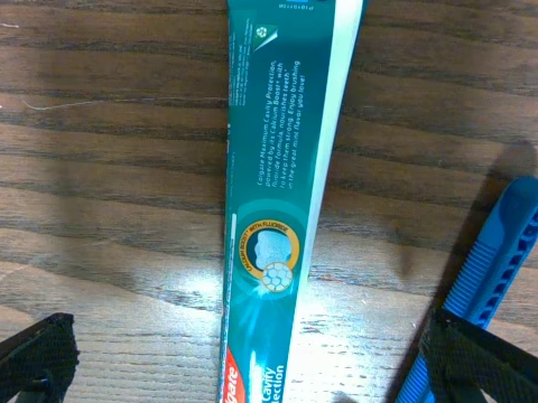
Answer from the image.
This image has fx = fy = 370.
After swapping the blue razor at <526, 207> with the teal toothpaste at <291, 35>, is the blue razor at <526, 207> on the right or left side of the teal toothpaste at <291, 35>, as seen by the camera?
left

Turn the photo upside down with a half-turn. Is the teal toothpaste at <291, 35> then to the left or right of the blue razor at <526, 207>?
right

